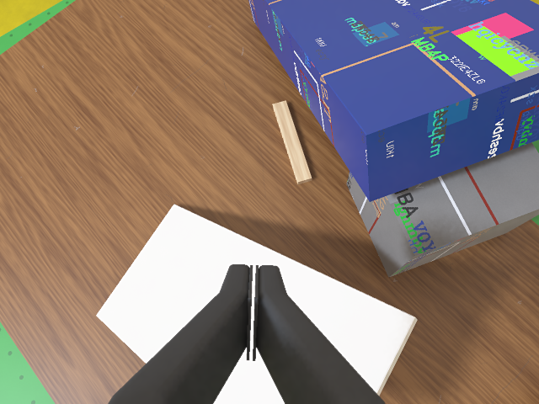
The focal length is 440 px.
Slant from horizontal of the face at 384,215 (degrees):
90 deg
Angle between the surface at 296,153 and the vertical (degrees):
90 deg
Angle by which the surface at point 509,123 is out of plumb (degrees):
24 deg
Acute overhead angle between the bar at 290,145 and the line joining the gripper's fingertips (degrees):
73 deg
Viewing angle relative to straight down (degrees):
19 deg
